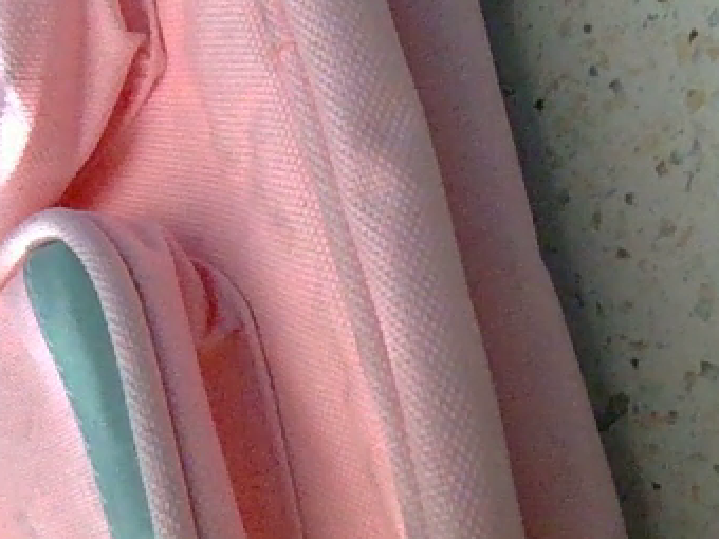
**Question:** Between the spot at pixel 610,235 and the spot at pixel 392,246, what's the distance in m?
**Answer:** 0.045 meters

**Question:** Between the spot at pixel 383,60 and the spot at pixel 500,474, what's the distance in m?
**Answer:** 0.047 meters

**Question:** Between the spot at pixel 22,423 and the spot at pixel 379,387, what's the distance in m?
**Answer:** 0.078 meters

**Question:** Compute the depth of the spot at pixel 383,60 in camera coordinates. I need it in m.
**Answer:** 0.093 meters

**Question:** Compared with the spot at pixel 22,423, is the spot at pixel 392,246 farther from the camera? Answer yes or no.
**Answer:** no

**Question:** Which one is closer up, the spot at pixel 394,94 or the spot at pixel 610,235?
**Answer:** the spot at pixel 394,94

